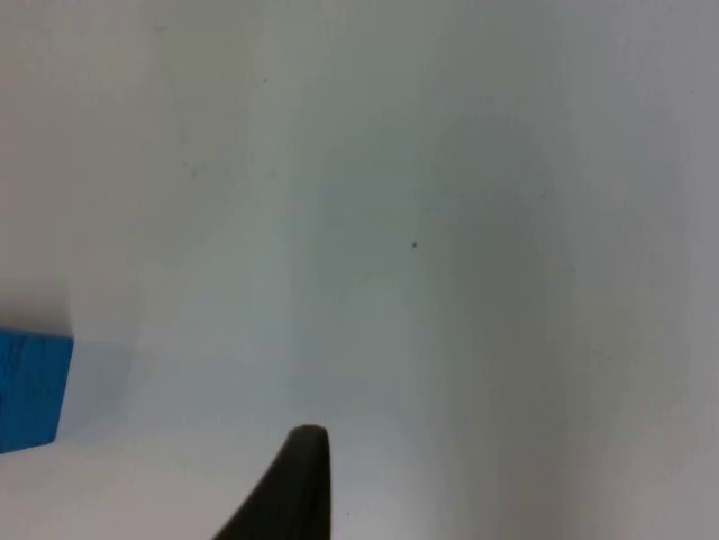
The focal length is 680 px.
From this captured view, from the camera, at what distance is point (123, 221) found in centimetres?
34.0

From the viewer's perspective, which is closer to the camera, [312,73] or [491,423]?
[491,423]

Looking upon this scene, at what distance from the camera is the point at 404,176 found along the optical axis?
33.7 centimetres

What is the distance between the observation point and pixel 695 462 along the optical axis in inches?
12.23

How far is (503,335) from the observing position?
12.72 inches

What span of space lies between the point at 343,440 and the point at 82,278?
14.9 centimetres

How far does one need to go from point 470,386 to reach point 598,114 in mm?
147

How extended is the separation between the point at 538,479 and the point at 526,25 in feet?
0.727

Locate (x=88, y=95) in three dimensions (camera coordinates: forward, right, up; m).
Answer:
(0.351, -0.137, 0.099)

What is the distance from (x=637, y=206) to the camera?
12.98 inches

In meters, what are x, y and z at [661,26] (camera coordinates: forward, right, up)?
(0.343, 0.150, 0.131)

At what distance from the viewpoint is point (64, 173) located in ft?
1.133

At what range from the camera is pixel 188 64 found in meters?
0.351

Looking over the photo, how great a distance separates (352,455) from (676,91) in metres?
0.236

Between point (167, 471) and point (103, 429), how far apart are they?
37 mm

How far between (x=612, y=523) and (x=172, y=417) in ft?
0.677

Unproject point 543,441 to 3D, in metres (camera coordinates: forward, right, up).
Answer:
(0.315, 0.085, -0.070)

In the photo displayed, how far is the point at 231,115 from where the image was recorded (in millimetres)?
346

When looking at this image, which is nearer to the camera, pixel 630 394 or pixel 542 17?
pixel 630 394

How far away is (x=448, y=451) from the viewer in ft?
1.037
